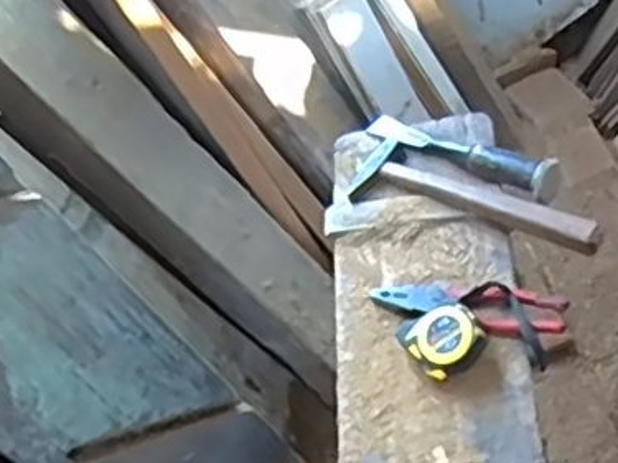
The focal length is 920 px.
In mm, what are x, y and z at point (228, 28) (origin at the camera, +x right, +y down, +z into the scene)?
(-105, -271, 1248)

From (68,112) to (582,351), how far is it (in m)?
0.850

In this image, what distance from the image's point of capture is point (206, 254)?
1187 mm

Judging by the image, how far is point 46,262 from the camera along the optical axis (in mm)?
937

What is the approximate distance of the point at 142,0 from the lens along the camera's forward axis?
1.101m

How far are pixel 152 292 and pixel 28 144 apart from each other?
232mm

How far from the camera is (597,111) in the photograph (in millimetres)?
1636

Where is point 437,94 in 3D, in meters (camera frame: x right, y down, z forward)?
(0.211, -0.225, 1.493)

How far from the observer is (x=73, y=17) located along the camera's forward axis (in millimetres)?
1109

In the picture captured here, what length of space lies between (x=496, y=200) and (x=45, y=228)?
439mm

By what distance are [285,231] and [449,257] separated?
15.36 inches

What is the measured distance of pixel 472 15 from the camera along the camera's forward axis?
5.364ft

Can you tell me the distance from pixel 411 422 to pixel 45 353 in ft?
1.183

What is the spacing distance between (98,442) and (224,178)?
364 mm

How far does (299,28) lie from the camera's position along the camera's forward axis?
1.346 metres

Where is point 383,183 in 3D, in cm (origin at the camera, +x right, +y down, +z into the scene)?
(8.2, -5.3, 101.0)

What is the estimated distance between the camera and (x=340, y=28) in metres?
1.354

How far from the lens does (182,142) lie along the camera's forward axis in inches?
46.71
